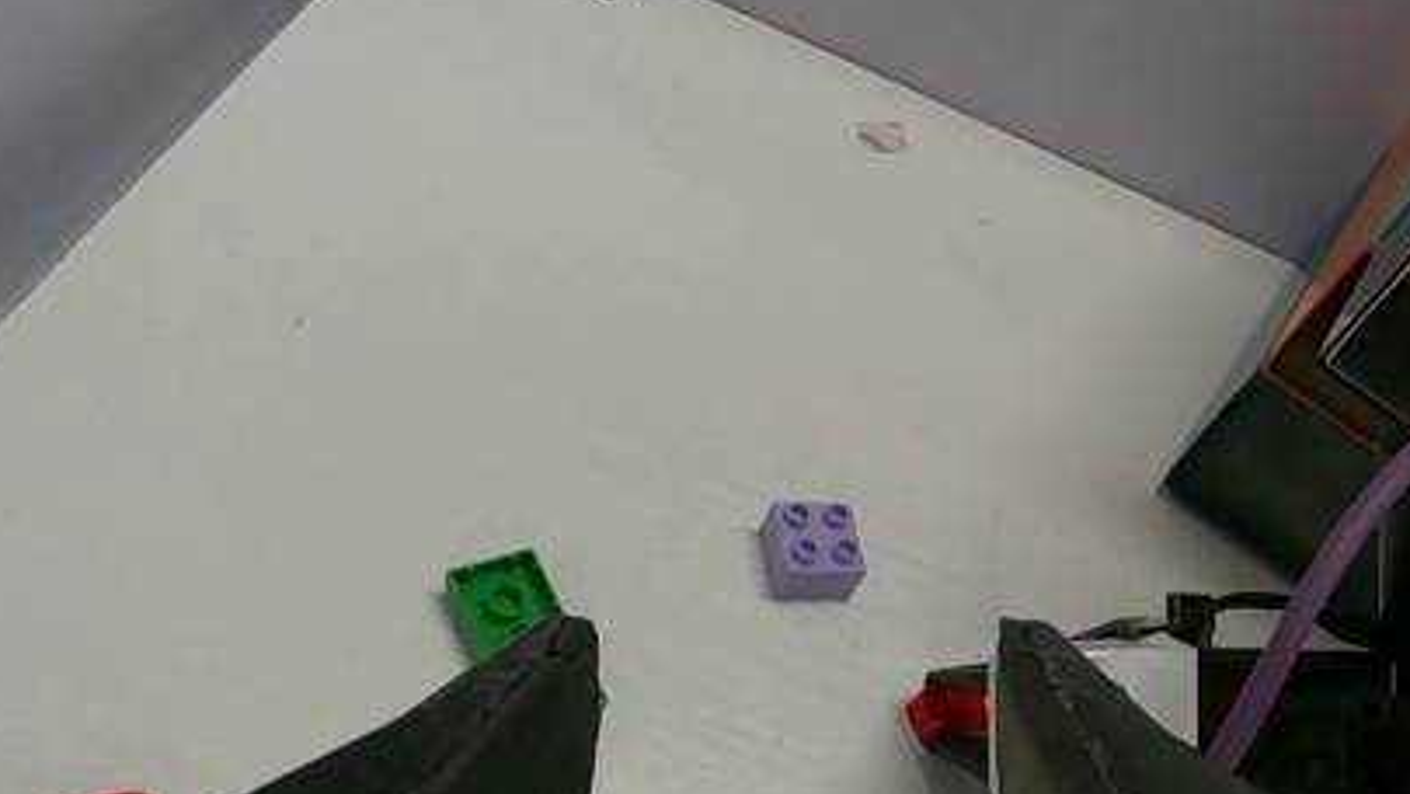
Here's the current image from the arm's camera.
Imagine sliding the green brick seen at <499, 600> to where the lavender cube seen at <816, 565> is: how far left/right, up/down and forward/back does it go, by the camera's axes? 107 millimeters right, then 10 millimeters up, then 39 millimeters forward
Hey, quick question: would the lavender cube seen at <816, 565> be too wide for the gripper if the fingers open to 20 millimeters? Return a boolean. true
